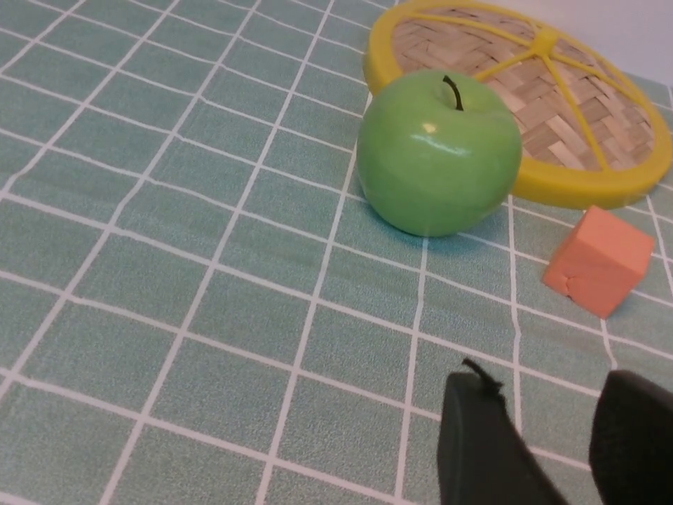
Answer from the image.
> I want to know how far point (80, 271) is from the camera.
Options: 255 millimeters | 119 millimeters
255 millimeters
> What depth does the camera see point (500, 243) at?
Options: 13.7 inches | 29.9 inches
13.7 inches
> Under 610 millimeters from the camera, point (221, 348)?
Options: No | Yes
Yes
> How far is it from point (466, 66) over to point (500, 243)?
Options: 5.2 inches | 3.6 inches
5.2 inches
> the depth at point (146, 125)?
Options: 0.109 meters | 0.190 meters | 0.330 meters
0.330 meters
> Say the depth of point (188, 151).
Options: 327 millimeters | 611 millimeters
327 millimeters
